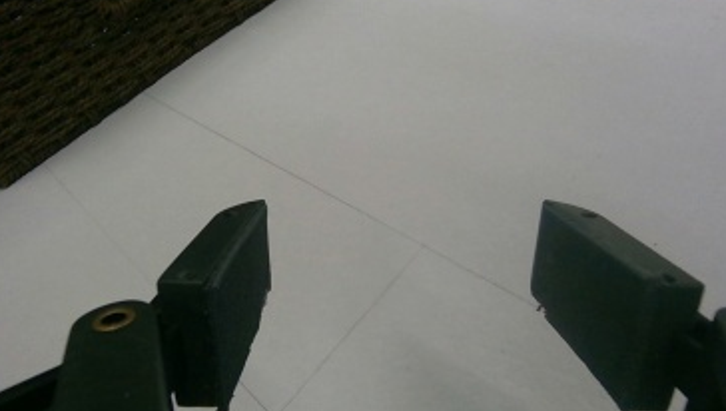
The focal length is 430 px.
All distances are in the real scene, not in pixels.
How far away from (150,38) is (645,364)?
386 mm

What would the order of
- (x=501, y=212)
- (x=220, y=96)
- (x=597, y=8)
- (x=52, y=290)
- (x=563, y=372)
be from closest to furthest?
(x=563, y=372), (x=501, y=212), (x=52, y=290), (x=597, y=8), (x=220, y=96)

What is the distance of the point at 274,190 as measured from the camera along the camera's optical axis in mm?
241

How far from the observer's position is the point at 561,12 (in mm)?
283

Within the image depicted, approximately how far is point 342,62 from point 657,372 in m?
0.278

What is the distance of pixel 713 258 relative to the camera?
0.158 m

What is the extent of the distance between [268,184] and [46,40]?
0.201m

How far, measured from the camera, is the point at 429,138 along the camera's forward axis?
23.7 cm

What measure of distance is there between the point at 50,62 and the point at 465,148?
11.62 inches

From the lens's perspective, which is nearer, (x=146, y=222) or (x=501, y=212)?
(x=501, y=212)

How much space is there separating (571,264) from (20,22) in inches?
13.96

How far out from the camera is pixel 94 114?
33.6 centimetres

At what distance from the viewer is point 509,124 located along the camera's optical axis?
0.229m

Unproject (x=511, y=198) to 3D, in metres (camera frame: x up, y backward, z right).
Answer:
(0.003, -0.198, 0.068)

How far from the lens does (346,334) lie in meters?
0.175

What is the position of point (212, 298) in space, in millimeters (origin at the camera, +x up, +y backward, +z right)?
(-15, -68, -24)

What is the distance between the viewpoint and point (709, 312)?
147 millimetres

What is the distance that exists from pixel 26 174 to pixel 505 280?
1.126 feet

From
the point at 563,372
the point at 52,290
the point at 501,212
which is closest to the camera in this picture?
the point at 563,372

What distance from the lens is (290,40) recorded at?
0.350 metres

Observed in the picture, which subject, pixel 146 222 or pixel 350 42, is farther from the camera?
pixel 350 42

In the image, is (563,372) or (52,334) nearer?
(563,372)

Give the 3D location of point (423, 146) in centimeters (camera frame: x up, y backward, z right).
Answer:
(3.2, -23.4, 3.3)
